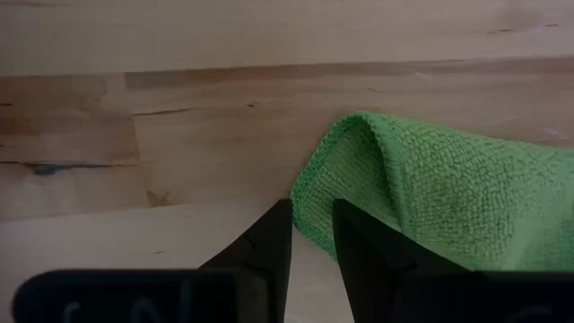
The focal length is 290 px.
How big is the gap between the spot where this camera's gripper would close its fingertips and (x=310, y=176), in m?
0.015

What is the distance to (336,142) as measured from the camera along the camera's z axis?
0.339ft

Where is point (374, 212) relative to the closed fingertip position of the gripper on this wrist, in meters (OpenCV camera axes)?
(0.022, -0.001, 0.001)

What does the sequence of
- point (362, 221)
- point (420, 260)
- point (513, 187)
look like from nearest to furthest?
1. point (420, 260)
2. point (362, 221)
3. point (513, 187)

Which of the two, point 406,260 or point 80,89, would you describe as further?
point 80,89

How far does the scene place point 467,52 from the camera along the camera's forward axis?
0.101 meters

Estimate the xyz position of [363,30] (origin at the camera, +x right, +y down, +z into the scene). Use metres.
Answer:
(0.024, -0.044, 0.094)

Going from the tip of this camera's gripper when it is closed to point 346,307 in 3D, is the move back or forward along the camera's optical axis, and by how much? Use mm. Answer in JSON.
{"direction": "forward", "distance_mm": 19}

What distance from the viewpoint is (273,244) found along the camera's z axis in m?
0.070

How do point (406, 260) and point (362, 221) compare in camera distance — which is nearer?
point (406, 260)

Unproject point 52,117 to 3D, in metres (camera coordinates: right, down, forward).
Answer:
(-0.073, -0.015, 0.089)

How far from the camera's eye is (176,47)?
0.088 metres

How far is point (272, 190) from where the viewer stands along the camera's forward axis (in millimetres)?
107

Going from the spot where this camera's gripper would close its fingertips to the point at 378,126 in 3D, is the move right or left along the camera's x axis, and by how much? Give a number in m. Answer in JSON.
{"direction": "right", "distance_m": 0.020}

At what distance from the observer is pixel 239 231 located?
11.0 centimetres

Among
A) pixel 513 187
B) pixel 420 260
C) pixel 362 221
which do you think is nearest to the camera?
pixel 420 260

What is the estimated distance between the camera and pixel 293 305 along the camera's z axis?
0.408ft

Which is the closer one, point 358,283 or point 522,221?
point 358,283

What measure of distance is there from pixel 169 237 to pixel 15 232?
0.163 feet

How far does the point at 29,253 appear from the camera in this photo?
0.329 feet

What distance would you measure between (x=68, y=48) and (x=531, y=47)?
0.154 m

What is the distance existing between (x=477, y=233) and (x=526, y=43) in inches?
2.81

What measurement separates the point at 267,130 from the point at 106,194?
59 mm

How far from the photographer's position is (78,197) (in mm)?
97

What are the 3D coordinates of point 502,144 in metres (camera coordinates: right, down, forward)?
(0.079, -0.008, 0.107)

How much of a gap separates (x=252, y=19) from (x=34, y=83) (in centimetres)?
6.8

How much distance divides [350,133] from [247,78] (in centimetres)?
4.0
